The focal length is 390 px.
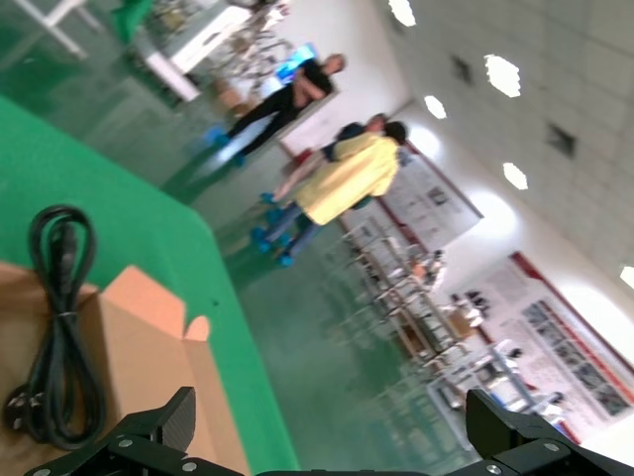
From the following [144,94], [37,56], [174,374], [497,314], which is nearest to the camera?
[174,374]

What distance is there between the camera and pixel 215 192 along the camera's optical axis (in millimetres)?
3516

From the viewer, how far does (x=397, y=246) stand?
5979 mm

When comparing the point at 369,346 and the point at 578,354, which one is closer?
the point at 369,346

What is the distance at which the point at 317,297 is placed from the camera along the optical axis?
3.754m

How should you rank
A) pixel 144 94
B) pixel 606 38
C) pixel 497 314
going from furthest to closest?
pixel 497 314, pixel 144 94, pixel 606 38

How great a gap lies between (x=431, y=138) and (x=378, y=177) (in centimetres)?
416.7

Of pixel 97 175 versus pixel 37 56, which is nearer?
pixel 97 175

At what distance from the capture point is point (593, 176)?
4.030 m

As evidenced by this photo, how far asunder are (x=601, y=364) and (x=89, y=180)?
18.371ft

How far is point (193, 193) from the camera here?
3108 mm

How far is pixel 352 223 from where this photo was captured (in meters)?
6.465

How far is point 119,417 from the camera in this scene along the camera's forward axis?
12.71 inches

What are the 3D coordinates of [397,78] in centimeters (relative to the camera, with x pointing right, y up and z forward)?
(129.6, 265.1, 637.2)

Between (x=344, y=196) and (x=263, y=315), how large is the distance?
1099 mm

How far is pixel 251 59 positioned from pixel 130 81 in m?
2.246

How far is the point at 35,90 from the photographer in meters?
2.207

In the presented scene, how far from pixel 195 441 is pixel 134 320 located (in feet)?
0.505

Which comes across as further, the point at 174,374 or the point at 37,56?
the point at 37,56

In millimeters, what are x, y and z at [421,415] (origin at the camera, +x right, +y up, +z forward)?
(1020, -1744, 3844)

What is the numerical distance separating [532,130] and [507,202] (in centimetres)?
154.8

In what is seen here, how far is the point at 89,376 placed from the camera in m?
0.331

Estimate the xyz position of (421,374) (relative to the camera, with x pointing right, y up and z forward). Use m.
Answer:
(1.305, -1.713, 4.930)
